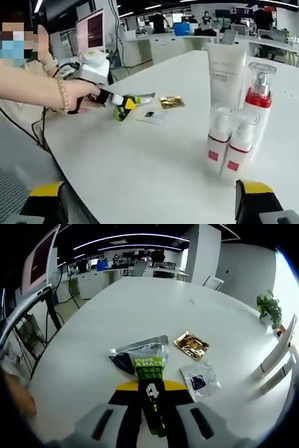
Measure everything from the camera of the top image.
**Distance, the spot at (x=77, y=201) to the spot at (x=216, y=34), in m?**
Roughly 2.741 metres in a straight line.

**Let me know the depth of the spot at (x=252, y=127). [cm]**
Somewhere near 14.0 centimetres.

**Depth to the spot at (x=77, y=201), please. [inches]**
About 8.6 inches from the camera.

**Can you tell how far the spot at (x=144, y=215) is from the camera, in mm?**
It's roughly 184 millimetres from the lens.

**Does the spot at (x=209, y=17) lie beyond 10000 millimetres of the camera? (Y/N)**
N

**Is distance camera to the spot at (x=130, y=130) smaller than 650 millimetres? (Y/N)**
Y

